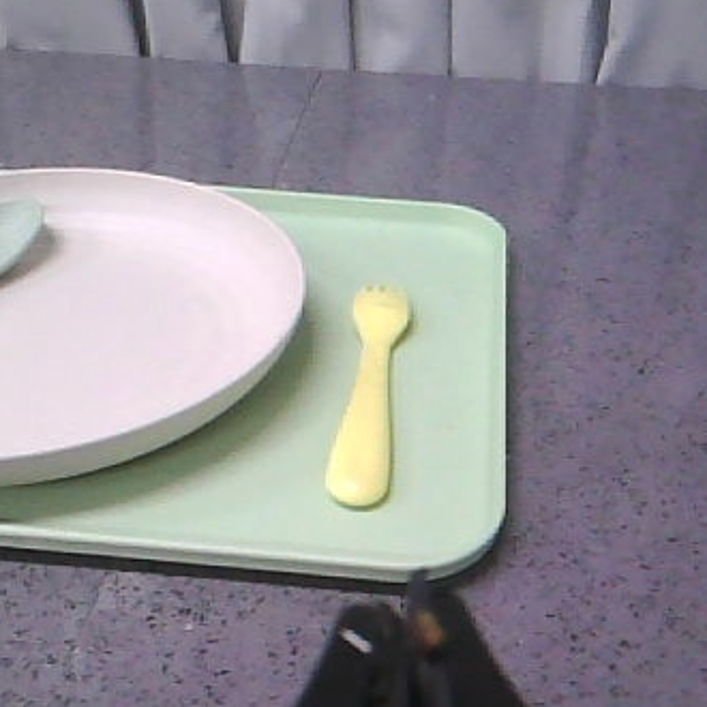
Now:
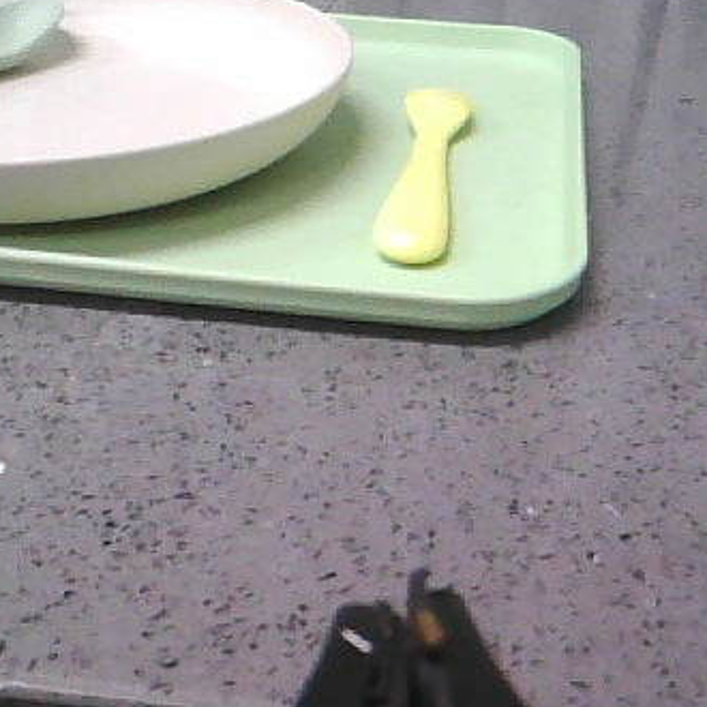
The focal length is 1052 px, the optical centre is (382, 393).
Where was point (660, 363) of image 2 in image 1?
[563, 609]
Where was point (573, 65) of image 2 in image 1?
[500, 248]
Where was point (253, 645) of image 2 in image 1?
out of view
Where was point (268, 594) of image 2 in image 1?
out of view
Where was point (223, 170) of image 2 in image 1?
[196, 423]
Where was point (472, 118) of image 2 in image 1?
[411, 319]
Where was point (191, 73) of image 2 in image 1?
[161, 266]
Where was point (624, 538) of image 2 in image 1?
out of view
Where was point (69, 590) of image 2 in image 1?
out of view
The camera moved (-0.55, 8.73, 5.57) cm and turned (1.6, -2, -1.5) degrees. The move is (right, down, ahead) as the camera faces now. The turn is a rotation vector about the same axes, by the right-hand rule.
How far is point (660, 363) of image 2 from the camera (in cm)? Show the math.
Same point in image 1: (563, 609)
Lens distortion: small
With the camera's turn undone = (563, 609) rotated by (-1.6, 2, 1.5) degrees = (596, 647)
Disparity in y = 647 - 363 = 284 px
Pixels from centre = 647 - 393 = 254 px
Depth = (focal length * move down - pixels from centre * move ahead) / disparity = (1052 * 8.73 - 254 * 5.57) / 284 = (9183.96 - 1414.78) / 284 = 7769.18 / 284 = 27.4 cm
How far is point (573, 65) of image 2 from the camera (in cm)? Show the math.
Same point in image 1: (500, 248)
Lens distortion: small
With the camera's turn undone = (500, 248) rotated by (-1.6, 2, 1.5) degrees = (540, 281)
Disparity in y = 281 - 65 = 216 px
Pixels from centre = 281 - 393 = -112 px
Depth = (focal length * move down - pixels from centre * move ahead) / disparity = (1052 * 8.73 - (-112) * 5.57) / 216 = (9183.96 - (-623.84)) / 216 = 9807.8 / 216 = 45.4 cm
